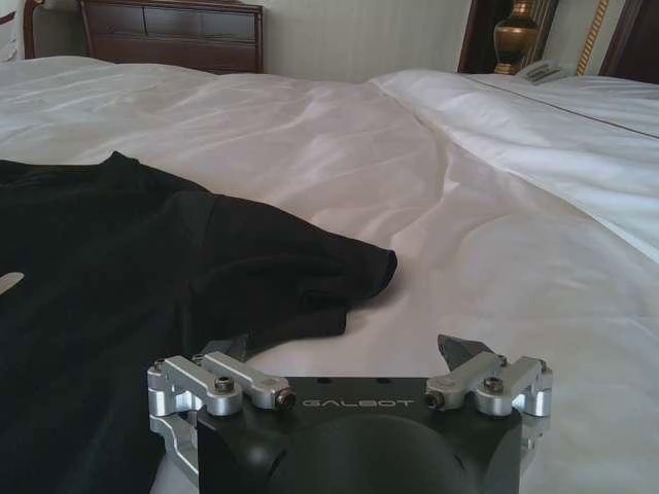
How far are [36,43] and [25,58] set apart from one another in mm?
108

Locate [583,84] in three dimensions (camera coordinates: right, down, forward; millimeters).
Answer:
(836, -533, 1283)

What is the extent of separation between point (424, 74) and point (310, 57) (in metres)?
2.25

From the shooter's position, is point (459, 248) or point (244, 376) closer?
point (244, 376)

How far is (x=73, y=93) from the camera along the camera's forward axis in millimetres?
824

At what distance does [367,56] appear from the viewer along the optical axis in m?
3.14

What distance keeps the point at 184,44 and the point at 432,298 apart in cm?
287.4

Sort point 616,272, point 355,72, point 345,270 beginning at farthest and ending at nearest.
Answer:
point 355,72
point 616,272
point 345,270

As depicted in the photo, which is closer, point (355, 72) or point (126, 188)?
point (126, 188)

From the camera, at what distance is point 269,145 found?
60.1 cm

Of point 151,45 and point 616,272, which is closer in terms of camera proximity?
point 616,272

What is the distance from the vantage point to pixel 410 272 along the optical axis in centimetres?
30.4

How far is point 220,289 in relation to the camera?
0.906ft

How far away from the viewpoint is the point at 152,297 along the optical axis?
27.5cm

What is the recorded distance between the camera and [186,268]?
30.4 centimetres

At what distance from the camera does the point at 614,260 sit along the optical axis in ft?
1.14

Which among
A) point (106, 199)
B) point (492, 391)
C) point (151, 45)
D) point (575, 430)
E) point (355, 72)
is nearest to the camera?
point (492, 391)

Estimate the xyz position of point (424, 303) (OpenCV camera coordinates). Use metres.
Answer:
(0.069, 0.036, 0.276)

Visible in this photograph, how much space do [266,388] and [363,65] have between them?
134.36 inches

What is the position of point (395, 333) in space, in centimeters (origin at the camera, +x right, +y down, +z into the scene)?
(4.5, 5.2, 25.0)

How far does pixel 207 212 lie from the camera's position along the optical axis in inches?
14.01

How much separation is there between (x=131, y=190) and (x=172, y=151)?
0.475 feet

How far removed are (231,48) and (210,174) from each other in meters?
2.53
